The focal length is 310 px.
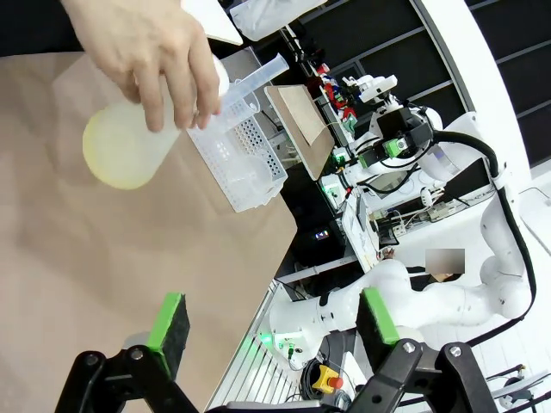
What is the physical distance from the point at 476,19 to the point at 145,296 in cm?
467.8

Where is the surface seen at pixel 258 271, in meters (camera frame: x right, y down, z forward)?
(-0.035, 0.127, 0.661)

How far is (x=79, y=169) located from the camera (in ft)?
1.21

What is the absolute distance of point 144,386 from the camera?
87mm

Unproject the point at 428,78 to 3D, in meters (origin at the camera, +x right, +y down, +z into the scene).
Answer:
(2.112, -1.836, 3.662)

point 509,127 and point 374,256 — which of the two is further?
point 509,127

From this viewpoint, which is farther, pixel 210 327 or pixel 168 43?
pixel 210 327

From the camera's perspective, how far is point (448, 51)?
10.895 ft

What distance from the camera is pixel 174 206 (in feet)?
1.69

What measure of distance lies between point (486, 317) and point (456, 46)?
3985 mm

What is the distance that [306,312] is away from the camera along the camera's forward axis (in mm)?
801

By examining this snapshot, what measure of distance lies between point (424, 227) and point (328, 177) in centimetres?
322.6

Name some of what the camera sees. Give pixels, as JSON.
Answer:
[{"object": "flask", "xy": [121, 151]}]

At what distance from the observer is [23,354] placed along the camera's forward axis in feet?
0.71

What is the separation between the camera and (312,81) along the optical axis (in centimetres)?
361.7

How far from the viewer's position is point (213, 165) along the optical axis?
64.5 cm

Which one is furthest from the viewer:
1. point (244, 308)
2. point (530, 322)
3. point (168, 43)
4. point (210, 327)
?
point (530, 322)

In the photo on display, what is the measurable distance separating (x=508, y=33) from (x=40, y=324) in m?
4.98
